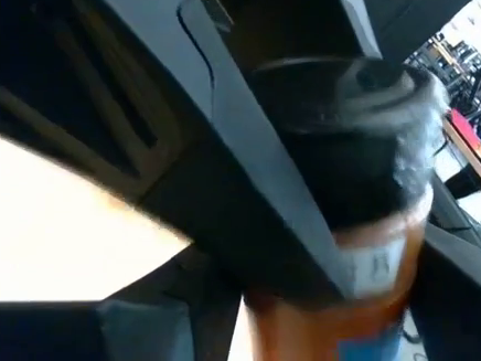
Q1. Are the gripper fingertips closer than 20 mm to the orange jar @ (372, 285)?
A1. nope

